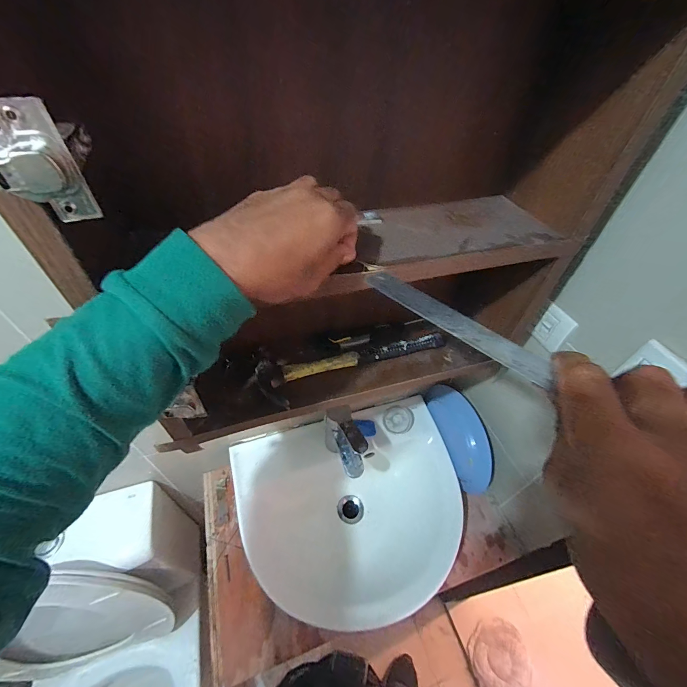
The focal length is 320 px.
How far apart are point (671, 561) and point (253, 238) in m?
0.26

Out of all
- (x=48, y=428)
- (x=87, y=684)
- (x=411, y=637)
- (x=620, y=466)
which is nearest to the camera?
(x=620, y=466)

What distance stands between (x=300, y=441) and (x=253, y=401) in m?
0.32

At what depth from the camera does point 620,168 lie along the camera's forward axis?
1.013 feet

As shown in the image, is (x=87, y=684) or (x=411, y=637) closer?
(x=87, y=684)

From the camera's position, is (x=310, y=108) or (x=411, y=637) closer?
(x=310, y=108)

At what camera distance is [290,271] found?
0.745 feet

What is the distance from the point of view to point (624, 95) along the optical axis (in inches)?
11.13

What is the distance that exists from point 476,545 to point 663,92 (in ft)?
2.48

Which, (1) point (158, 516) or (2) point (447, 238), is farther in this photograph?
(1) point (158, 516)

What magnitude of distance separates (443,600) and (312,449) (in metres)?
0.83

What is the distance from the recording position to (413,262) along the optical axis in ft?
1.07

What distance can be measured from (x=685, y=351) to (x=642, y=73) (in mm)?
277

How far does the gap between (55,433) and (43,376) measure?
0.03 meters

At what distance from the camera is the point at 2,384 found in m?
0.17

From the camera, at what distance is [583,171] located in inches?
12.94

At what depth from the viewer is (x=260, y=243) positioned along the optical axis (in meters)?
0.21

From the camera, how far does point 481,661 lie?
991 millimetres

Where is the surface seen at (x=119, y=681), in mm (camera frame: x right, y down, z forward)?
(-573, 862, 815)

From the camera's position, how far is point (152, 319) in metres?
0.19

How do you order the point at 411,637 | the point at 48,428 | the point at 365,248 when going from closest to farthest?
the point at 48,428 < the point at 365,248 < the point at 411,637

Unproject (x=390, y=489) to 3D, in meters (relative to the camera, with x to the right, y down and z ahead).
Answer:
(0.113, 0.347, 0.757)

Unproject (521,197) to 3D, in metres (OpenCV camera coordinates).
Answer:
(0.220, -0.181, 0.395)
